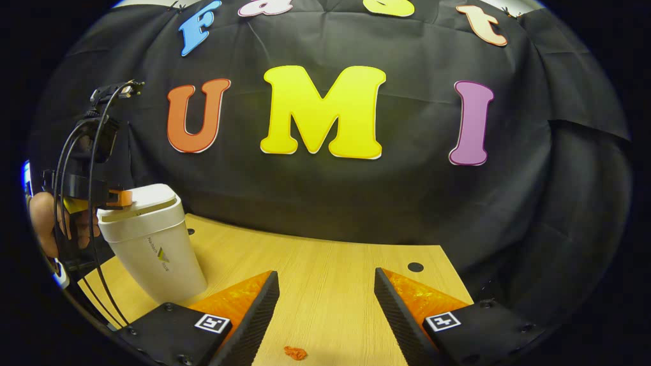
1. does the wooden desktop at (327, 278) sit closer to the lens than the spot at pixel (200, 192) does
yes
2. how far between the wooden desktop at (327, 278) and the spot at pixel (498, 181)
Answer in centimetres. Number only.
66.4
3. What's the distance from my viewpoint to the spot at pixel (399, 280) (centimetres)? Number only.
12.1
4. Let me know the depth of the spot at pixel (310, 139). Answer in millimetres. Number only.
590
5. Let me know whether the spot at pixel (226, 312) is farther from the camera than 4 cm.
yes
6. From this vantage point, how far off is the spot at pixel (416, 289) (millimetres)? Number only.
105
